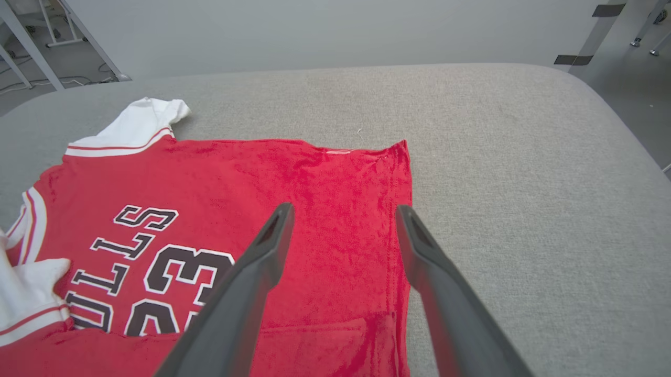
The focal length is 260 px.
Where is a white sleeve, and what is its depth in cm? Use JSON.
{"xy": [140, 124], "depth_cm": 35.0}
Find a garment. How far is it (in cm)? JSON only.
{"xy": [152, 206], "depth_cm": 26.4}
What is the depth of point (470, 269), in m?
0.20
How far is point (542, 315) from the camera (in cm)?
18.0
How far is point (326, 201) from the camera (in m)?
0.24
